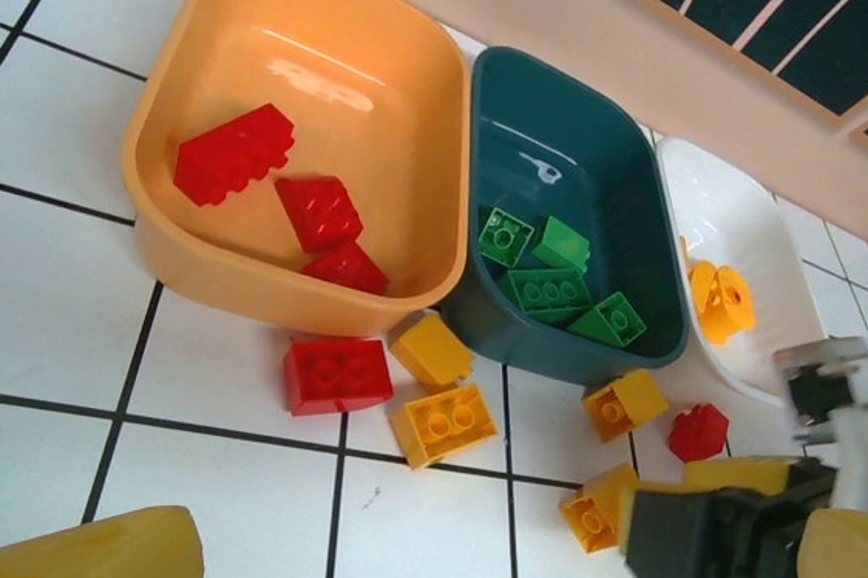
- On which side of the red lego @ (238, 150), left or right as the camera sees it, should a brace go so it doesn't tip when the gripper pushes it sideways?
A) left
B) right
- A)
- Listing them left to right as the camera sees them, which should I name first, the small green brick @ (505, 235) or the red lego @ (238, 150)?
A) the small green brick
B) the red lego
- B)
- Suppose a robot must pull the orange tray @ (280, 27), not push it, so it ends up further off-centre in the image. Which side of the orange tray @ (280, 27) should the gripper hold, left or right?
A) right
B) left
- B)
